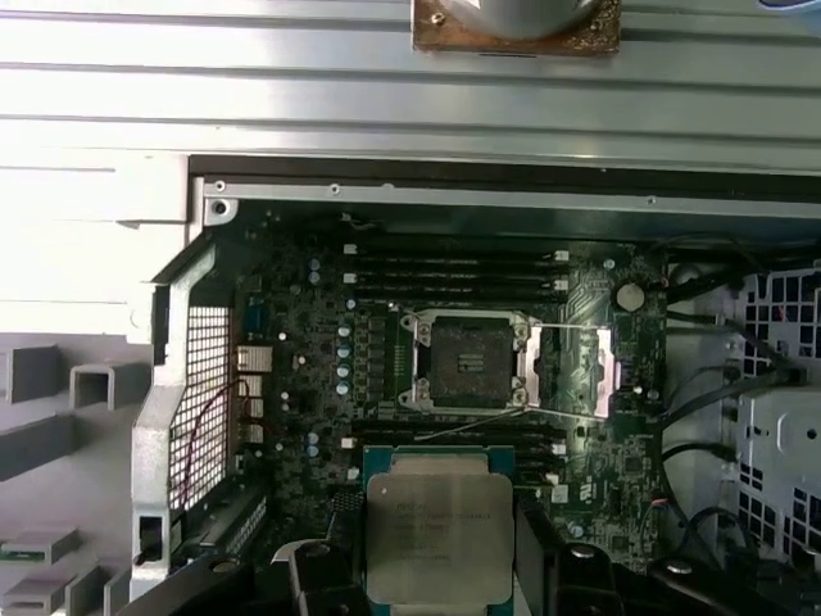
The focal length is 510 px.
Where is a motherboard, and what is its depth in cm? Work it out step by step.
Pixel: (406, 339)
Endpoints: (262, 377), (662, 405)
Span in pixels = sqrt((662 - 262)^2 + (405 - 377)^2) = 401 px
Physical span: about 28.9 cm
Distance = focal length * physical span / span in pixels = 510 * 28.9 / 401 = 36.8 cm
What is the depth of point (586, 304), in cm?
36.8
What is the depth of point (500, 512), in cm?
14.8
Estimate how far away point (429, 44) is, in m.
0.382
